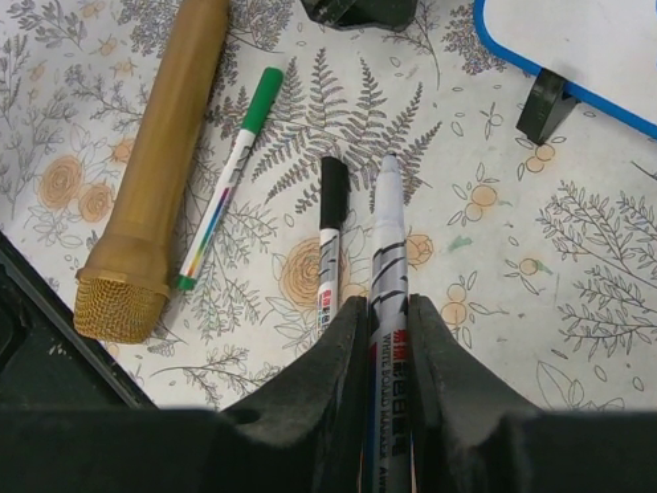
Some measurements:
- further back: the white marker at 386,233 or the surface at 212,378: the surface at 212,378
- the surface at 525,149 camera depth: 10.9 in
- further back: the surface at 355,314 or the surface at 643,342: the surface at 643,342
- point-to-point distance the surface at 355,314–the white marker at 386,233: 1.2 in
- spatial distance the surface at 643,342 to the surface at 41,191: 15.5 in
